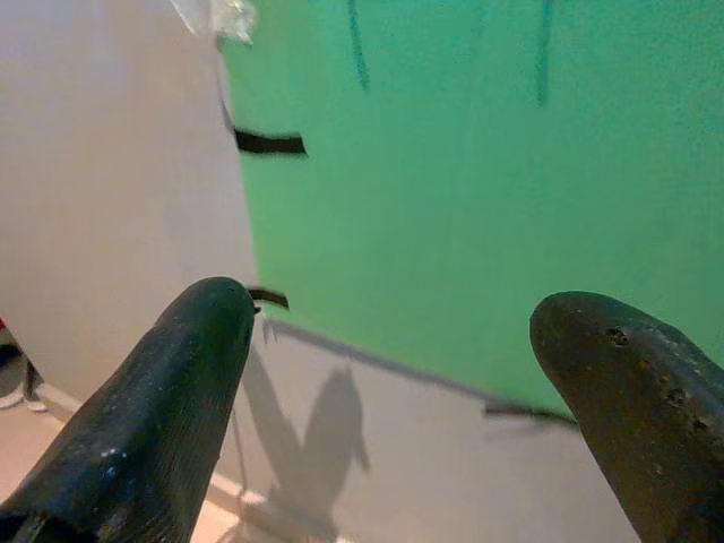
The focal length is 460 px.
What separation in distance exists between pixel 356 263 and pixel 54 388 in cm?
91.6

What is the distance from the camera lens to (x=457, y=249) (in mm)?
310

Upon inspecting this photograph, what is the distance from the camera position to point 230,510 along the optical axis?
2.664 feet

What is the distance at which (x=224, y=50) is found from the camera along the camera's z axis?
0.303 metres

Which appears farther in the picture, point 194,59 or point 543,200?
point 194,59

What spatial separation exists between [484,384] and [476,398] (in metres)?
0.022

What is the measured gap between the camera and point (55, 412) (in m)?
0.988

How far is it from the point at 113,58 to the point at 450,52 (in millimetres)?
273

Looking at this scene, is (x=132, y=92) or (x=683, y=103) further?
(x=132, y=92)

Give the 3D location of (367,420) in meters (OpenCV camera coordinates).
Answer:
(0.007, 0.161, 0.482)

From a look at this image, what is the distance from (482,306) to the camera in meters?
0.327

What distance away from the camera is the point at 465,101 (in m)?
0.254

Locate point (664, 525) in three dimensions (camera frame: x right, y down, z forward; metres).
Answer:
(0.045, 0.038, 0.067)

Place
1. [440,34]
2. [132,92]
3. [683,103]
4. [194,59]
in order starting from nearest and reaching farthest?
[683,103] → [440,34] → [194,59] → [132,92]

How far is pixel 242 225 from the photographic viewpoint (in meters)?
0.396

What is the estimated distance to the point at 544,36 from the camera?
0.221 metres

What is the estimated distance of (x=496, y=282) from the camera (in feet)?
1.018

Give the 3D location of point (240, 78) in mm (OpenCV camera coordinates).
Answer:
(-82, -130, 310)

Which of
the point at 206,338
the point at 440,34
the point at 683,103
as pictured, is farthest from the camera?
the point at 440,34

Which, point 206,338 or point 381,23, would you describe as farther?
point 381,23

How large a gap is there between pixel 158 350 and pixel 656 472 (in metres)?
0.076

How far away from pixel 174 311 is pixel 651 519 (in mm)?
84
